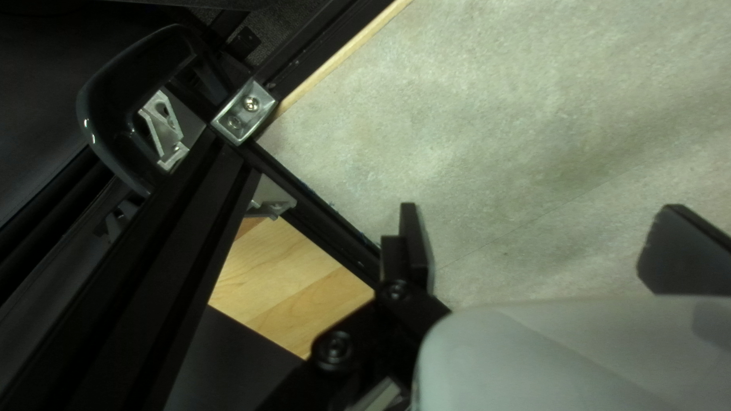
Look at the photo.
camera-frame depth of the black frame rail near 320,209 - 26.7cm.
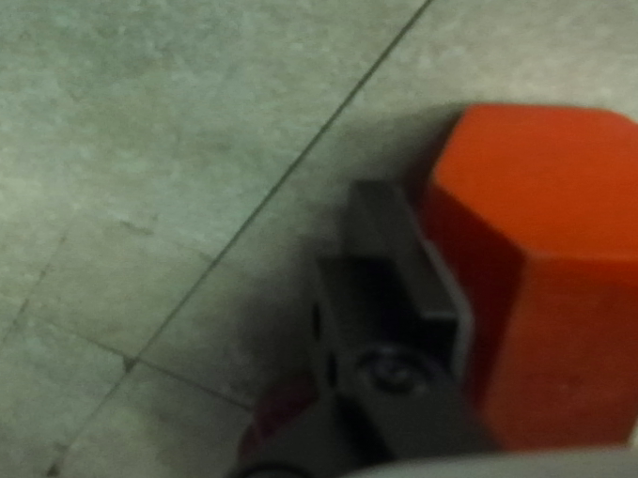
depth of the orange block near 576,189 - 14.6cm.
